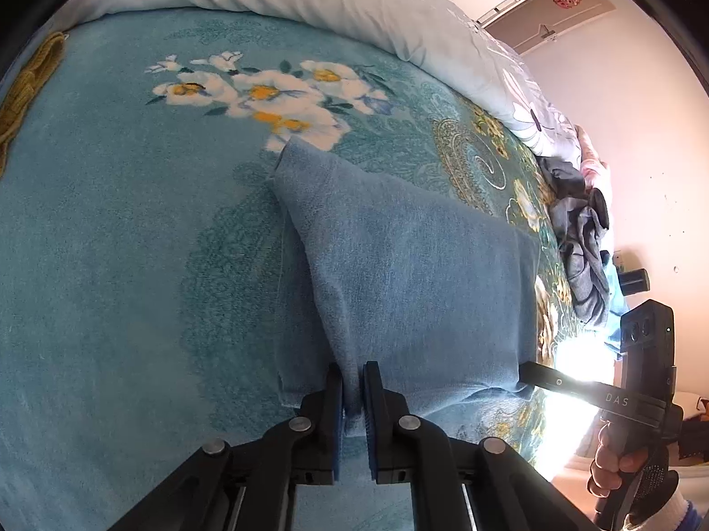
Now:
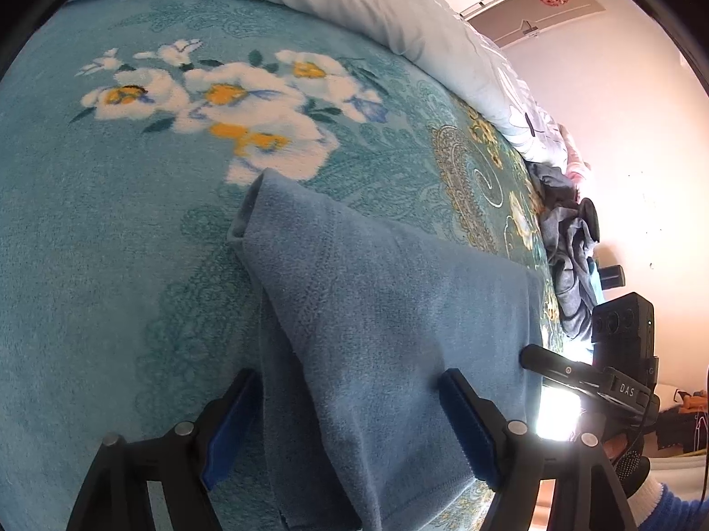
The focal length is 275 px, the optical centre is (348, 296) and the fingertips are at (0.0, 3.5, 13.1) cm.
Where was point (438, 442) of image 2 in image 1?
[421, 348]
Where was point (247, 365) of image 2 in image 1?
[272, 266]
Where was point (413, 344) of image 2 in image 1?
[387, 246]
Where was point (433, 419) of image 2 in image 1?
[416, 325]
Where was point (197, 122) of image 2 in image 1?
[244, 110]
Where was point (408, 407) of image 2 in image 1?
[388, 299]
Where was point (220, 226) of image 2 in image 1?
[261, 176]
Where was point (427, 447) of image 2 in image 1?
[411, 350]
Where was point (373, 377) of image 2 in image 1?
[353, 259]
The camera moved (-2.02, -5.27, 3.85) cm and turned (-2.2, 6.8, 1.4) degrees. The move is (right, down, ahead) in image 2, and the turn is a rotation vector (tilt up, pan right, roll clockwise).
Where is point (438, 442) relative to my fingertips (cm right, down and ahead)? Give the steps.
Match in image 1: (421, 348)
Lens distortion: too large to triangulate
Depth ≈ 12.1 cm
Right of the camera ≈ 4.6 cm
Down from the camera ≈ 7.4 cm
Offset = (right, down, depth) − fingertips = (4.6, 7.4, 12.1) − (0.0, 3.5, 13.1) = (4.6, 3.9, -1.0) cm
Between the fingers? no
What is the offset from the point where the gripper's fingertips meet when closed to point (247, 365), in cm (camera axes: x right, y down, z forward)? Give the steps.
Match in image 1: (272, 266)
Lens distortion: small
With the camera's turn undone = (272, 266) rotated by (2.2, -6.8, -1.4) degrees = (234, 256)
Shift in y = 256 − 365 = -109 px
Pixels from centre = 256 − 296 = -40 px
Depth = (focal length × move down − pixels from centre × move ahead) ÷ shift = (275 × (-5.27) − (-40) × 3.85) ÷ (-109) = (-1449.25 − (-154)) ÷ (-109) = -1295.25 ÷ (-109) = 11.9 cm
Right of the camera ≈ -4.7 cm
Down from the camera ≈ 3.2 cm
Offset = (right, down, depth) − fingertips = (-4.7, 3.2, 11.9) − (0.0, 3.5, 13.1) = (-4.7, -0.3, -1.2) cm
Between the fingers? maybe
